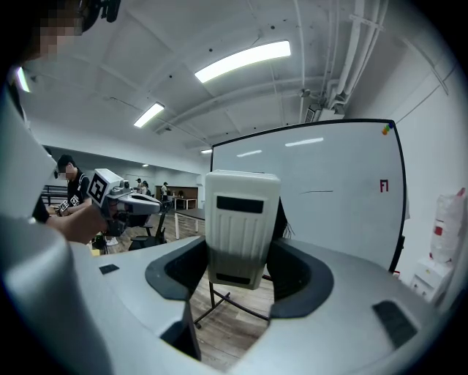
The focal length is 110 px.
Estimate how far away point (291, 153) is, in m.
0.542
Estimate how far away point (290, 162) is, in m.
0.542
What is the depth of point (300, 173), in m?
0.509
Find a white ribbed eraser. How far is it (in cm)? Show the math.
Pixel: (239, 227)
Endpoints: (205, 227), (272, 233)
Apparent span = √((272 - 205)² + (233 - 227)²) = 67 px
True span ≈ 5.1 cm
Distance from the camera = focal length · true span / apparent span = 110 · 5.1 / 67 = 8.4 cm
